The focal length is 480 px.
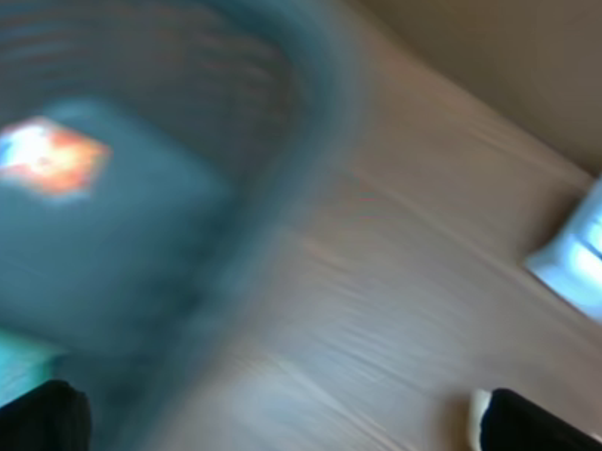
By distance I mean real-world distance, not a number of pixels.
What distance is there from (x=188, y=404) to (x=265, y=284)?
0.14 meters

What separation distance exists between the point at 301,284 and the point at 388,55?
0.961 ft

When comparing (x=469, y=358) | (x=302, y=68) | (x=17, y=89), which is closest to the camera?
(x=17, y=89)

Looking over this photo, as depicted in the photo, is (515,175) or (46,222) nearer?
(46,222)

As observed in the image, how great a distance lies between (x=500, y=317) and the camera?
20.53 inches

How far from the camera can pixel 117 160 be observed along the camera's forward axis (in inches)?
18.13

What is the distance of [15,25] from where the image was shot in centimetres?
44.5

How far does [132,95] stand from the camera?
48.3 centimetres

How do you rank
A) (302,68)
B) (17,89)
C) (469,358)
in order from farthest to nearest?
(302,68) → (469,358) → (17,89)

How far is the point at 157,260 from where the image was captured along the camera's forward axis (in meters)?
0.45

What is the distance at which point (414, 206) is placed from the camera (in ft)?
1.76

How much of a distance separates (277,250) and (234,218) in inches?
2.43

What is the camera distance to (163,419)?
1.456 ft

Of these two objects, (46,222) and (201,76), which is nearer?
(46,222)

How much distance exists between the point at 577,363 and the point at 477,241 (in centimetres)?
16.8

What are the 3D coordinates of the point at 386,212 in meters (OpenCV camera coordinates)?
(0.093, -0.014, 0.529)

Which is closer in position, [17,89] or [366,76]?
[17,89]

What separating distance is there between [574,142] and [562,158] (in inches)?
0.98

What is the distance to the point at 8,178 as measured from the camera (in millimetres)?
425

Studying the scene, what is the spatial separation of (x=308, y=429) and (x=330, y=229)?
0.664 feet

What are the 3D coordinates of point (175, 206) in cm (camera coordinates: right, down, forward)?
(-12.2, -1.8, 46.0)

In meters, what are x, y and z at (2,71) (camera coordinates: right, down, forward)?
(-0.260, -0.134, 0.409)

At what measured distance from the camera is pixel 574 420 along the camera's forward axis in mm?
507
